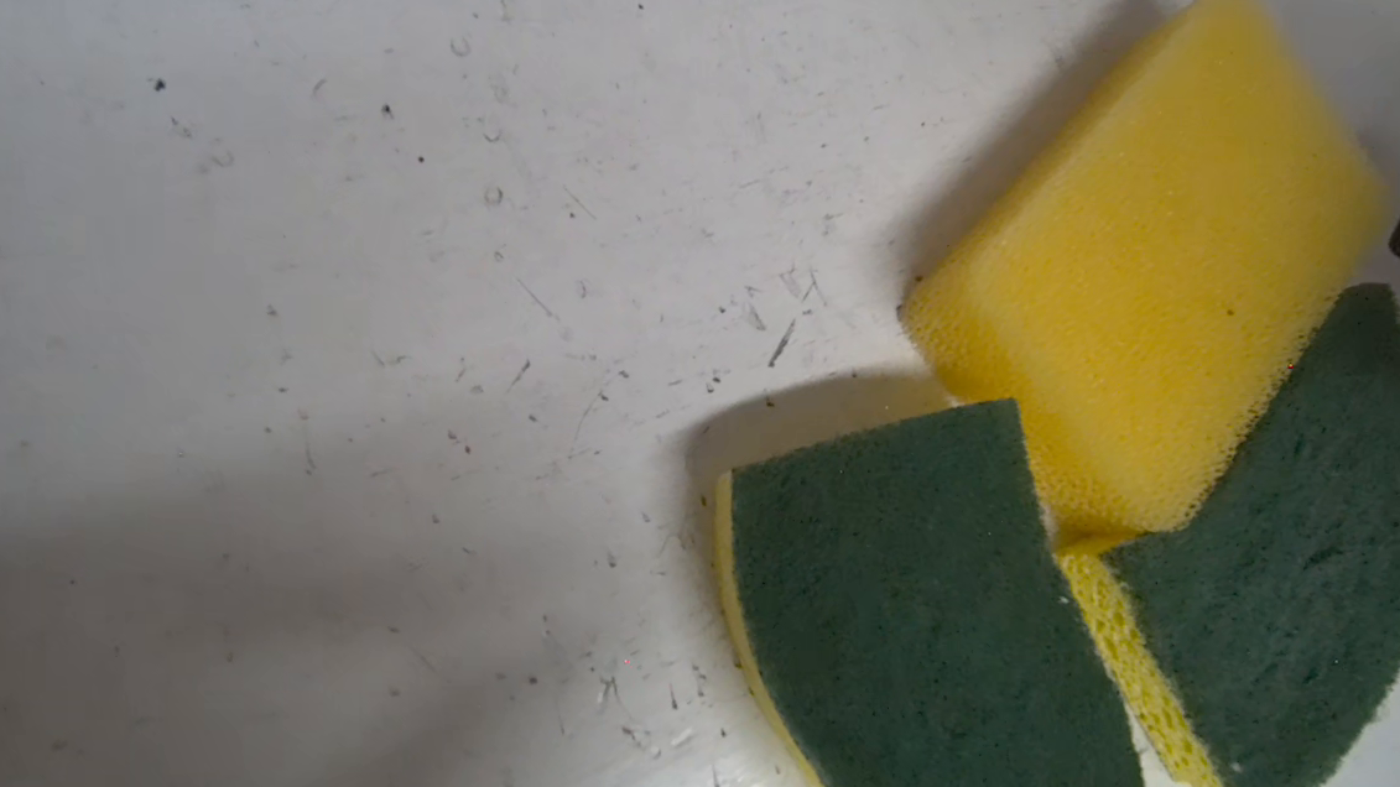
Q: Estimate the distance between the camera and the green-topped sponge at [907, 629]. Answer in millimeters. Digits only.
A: 158
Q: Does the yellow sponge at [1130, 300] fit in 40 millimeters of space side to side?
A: No
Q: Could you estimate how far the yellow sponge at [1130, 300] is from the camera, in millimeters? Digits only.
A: 177
